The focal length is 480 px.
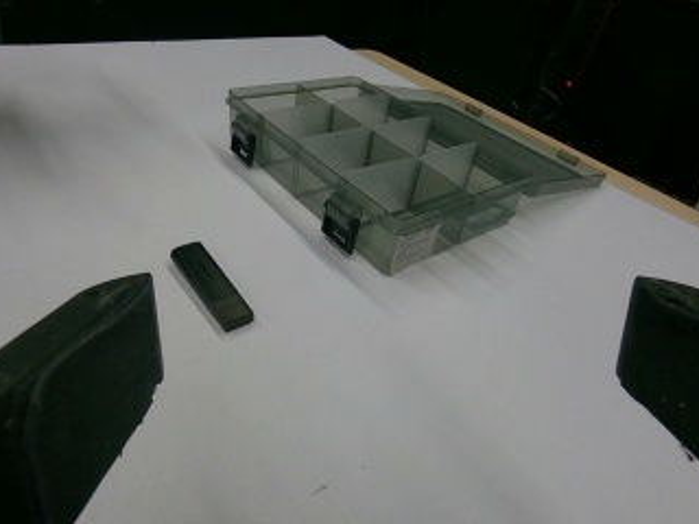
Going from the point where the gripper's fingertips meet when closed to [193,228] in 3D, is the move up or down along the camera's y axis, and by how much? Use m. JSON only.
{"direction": "up", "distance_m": 0.027}

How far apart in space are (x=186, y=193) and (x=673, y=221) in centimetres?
38.3

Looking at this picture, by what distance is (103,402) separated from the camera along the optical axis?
6.6 cm

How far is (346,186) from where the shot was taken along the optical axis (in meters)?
0.274

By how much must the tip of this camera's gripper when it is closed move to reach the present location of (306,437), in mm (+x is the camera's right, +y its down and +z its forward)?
(-26, 66, 82)

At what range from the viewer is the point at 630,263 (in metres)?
0.330

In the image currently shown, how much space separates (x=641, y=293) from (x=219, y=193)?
28.3 cm

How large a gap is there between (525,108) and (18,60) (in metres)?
1.784

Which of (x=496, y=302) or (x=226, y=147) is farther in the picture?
(x=226, y=147)

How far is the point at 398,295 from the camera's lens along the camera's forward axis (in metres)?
0.270

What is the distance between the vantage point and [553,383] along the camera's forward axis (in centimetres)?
23.7

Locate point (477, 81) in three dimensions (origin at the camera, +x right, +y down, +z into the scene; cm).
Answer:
(50.1, -70.8, 185.7)

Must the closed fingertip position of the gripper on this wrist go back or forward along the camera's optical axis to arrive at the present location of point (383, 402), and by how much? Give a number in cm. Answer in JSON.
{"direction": "forward", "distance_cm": 10.0}

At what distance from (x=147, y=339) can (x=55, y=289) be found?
7.60 inches

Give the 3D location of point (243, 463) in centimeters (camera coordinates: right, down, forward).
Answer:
(-4.1, 7.8, 18.2)

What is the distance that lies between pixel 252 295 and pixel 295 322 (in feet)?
0.096

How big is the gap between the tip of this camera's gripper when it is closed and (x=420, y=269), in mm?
181

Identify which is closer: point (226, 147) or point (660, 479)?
point (660, 479)

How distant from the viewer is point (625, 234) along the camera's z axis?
1.178 ft

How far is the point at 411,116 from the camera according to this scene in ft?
1.288

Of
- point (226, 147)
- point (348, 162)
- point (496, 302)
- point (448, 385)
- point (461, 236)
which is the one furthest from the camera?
point (226, 147)

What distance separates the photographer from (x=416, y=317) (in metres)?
0.258

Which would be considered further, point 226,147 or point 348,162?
point 226,147

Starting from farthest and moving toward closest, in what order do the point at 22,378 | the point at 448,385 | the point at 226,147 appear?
the point at 226,147 > the point at 448,385 > the point at 22,378

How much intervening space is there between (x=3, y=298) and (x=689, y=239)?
45.8 cm

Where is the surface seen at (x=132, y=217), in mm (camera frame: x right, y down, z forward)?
(-132, -27, 288)

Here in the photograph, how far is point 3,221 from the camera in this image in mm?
267
